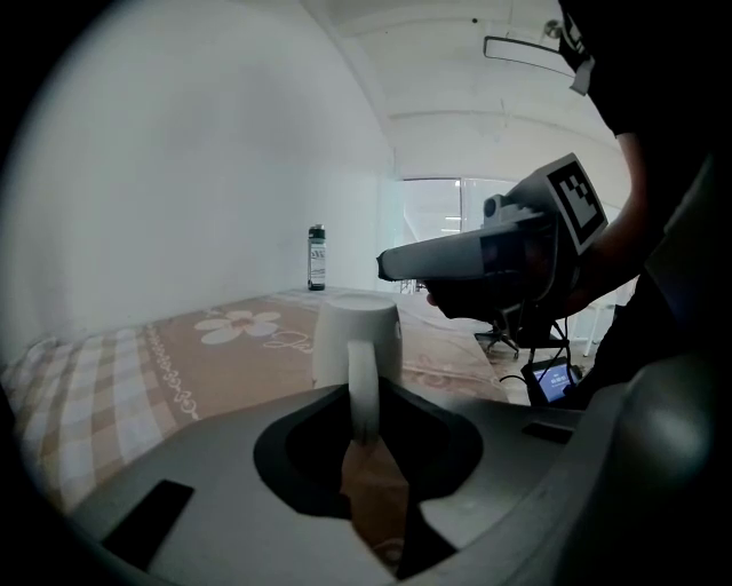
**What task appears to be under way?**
Gripping an upside-down mug

**The spot at x=321, y=294 or the cup at x=356, y=332, which one's closer? Tell me briefly.**
The cup at x=356, y=332 is closest.

**Checking: how far is the darker bottle at x=316, y=256 from my camera right now? No need to be exact. Tell me briefly.**
The depth is 67 cm.

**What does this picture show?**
A wide-angle view from a gripper shows an upside-down pale mug between its jaws on a cloth-covered table, with a bottle behind it and a person holding a marker-tagged device on the right.

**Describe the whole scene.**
A gripper's jaws are closed around or near the handle of a pale, upside-down mug on a table covered with a brown and checked floral cloth. A bottle stands farther back by a white wall, and on the right a person in dark clothing holds another handheld device with a black-and-white square marker on it. Behind them is a bright room with a light on the ceiling and a lit screen low down on the right.

